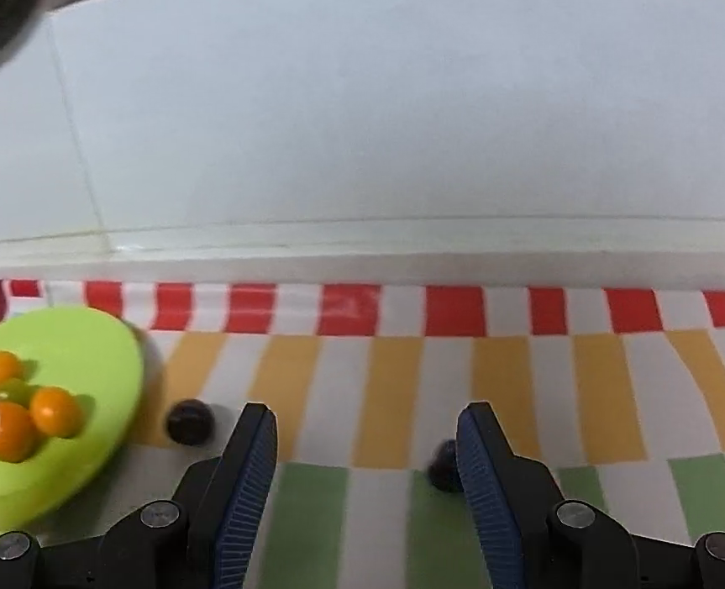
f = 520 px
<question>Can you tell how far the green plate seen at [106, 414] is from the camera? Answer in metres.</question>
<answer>0.286 metres</answer>
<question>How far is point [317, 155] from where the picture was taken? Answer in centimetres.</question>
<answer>33.5 centimetres</answer>
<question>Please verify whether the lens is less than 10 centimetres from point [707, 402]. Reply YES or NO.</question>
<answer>NO</answer>
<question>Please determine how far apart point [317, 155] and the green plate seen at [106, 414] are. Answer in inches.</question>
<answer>8.5 inches</answer>
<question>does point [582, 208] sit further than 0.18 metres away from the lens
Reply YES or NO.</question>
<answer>YES</answer>
